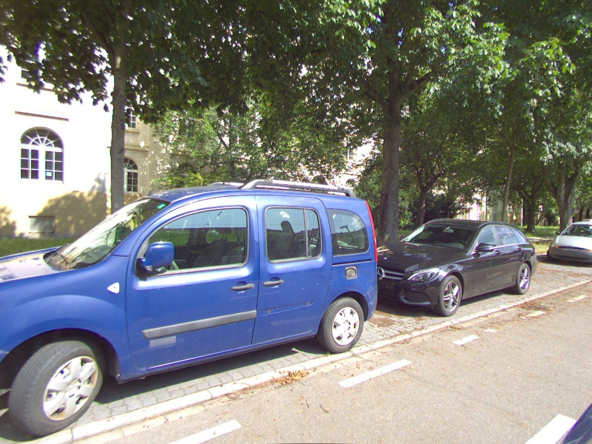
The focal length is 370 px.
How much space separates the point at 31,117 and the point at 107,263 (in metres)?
17.1

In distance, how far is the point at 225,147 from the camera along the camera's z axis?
23.1 metres

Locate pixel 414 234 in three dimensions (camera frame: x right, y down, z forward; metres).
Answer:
(2.43, 0.24, 7.42)

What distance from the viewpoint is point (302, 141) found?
14744mm

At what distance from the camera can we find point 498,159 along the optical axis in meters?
19.0

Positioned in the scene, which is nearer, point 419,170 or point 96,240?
point 96,240

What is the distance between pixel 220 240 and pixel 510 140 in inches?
682

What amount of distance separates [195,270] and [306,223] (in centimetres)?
164

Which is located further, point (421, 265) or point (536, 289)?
point (536, 289)

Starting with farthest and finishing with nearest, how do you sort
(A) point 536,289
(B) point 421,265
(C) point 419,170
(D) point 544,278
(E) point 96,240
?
(C) point 419,170 → (D) point 544,278 → (A) point 536,289 → (B) point 421,265 → (E) point 96,240

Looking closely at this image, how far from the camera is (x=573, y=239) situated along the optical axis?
11.8 m

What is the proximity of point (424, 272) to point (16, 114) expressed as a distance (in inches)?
694

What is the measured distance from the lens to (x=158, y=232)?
3041mm

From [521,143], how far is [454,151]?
4401 mm

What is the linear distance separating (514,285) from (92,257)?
7.43 m

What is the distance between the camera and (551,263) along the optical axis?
38.6ft

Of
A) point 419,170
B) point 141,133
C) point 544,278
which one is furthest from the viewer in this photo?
point 141,133

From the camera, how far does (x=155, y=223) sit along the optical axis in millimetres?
3026

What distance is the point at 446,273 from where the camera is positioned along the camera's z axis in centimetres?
566

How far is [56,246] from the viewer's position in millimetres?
3847

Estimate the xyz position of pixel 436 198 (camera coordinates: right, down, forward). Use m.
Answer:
(13.23, -2.16, 33.92)

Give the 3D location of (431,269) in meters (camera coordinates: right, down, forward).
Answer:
(2.21, 0.74, 5.88)

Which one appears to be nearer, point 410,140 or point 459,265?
point 459,265
